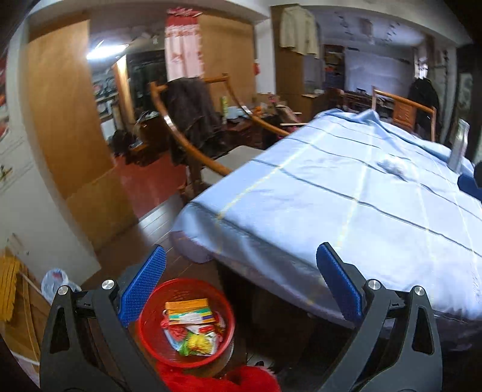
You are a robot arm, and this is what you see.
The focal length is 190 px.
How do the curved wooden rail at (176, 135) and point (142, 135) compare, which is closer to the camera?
curved wooden rail at (176, 135)
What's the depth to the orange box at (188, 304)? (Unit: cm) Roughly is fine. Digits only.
37
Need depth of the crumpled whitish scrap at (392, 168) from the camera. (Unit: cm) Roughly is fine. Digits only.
33
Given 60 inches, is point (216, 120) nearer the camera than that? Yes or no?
yes
